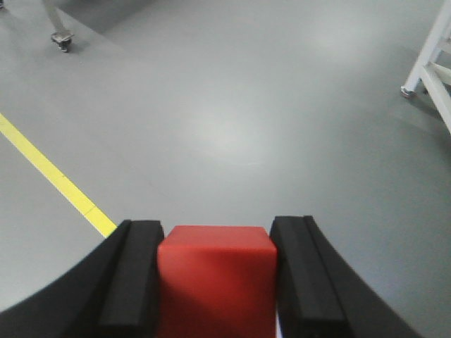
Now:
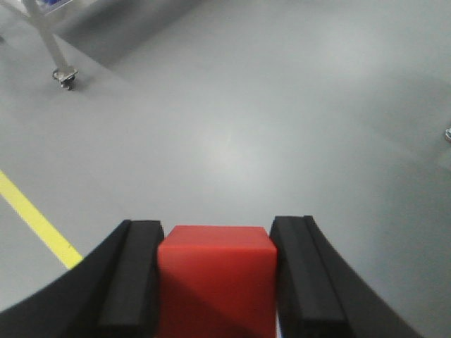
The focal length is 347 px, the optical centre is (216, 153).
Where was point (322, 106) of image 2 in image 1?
[295, 68]
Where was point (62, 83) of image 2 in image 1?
[60, 45]
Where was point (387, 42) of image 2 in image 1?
[359, 14]
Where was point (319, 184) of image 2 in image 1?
[286, 131]
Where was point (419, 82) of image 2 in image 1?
[385, 48]
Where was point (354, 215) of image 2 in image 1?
[315, 156]
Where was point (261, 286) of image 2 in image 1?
moved
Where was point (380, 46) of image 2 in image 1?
[353, 18]
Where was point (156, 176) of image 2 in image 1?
[141, 124]
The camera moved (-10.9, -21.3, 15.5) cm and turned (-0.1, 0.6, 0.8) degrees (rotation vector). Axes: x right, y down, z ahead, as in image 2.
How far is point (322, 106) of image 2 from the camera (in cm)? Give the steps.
In image 1: (295, 68)
Lens distortion: small
With the camera's turn undone = (295, 68) rotated by (0.1, -0.6, -0.8) degrees = (290, 66)
Shift in y = 66 − 106 = -40 px
Pixels from centre = 66 − 153 = -87 px
Depth = (focal length × move down − pixels from centre × move ahead) / shift = (347 × (-21.3) − (-87) × 15.5) / (-40) = (-7391.1 − (-1348.5)) / (-40) = -6042.6 / (-40) = 151.1 cm
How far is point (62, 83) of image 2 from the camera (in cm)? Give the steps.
In image 1: (60, 45)
Lens distortion: small
With the camera's turn undone = (60, 45) rotated by (0.1, -0.6, -0.8) degrees = (54, 46)
Shift in y = 46 − 83 = -37 px
Pixels from centre = 46 − 153 = -107 px
Depth = (focal length × move down − pixels from centre × move ahead) / shift = (347 × (-21.3) − (-107) × 15.5) / (-37) = (-7391.1 − (-1658.5)) / (-37) = -5732.6 / (-37) = 154.9 cm
